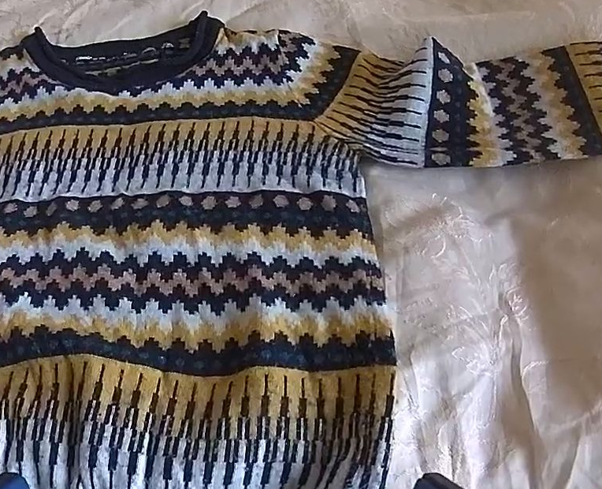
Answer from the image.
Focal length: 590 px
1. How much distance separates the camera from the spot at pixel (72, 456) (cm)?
30.0 centimetres
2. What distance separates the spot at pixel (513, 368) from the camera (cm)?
35.2 centimetres
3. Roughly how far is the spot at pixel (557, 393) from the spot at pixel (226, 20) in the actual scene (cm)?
44.2 centimetres
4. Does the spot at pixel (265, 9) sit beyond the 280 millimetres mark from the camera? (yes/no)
yes
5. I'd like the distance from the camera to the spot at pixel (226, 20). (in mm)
551 millimetres
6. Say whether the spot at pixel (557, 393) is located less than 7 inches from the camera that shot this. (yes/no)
no
